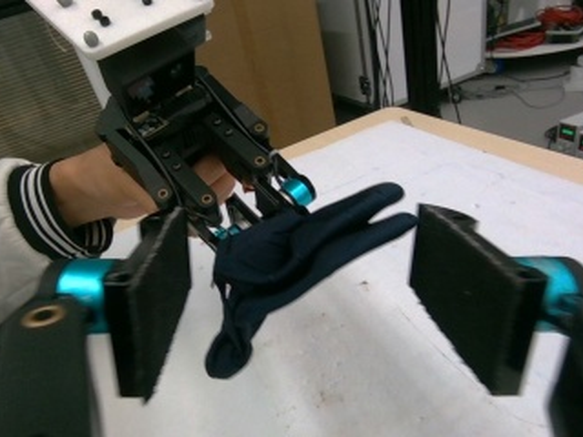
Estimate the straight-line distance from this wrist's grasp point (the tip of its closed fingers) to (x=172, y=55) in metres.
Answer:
0.13

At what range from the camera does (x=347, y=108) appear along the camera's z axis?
2.39m

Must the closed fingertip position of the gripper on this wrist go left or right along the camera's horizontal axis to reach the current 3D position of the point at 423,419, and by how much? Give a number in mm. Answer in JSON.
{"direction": "right", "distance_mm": 82}

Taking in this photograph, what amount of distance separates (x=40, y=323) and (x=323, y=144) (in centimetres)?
64.8

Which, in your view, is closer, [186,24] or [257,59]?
[186,24]

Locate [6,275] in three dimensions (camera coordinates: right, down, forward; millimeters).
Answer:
(-217, 44, 284)

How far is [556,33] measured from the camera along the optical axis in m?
2.42

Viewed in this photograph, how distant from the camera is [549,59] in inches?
102.27

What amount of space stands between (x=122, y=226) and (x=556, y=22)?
2.83m

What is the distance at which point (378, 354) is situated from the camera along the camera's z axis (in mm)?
299

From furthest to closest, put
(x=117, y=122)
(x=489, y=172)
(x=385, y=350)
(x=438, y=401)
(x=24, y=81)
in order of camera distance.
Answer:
(x=24, y=81), (x=489, y=172), (x=385, y=350), (x=438, y=401), (x=117, y=122)

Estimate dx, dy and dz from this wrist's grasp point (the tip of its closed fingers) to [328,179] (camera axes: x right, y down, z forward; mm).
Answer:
(49, -60, 431)

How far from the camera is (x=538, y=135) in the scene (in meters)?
1.85

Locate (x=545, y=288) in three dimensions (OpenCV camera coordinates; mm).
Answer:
(46, 13, 75)

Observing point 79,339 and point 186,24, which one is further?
point 186,24

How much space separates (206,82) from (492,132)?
2.05 m

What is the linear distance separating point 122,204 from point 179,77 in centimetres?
10.5

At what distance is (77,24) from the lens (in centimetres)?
15.7

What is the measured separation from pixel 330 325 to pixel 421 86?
1215mm

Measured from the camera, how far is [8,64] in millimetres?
1724

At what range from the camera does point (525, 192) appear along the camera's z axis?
425mm

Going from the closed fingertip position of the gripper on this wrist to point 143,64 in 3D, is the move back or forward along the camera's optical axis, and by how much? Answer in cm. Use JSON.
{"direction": "forward", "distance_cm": 7.0}

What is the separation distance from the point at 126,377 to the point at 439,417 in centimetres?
23.3

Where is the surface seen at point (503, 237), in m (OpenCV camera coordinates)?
(0.192, 0.017, 0.375)

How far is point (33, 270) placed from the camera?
0.929ft

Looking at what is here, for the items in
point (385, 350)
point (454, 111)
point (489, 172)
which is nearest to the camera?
point (385, 350)

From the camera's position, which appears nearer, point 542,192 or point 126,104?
point 126,104
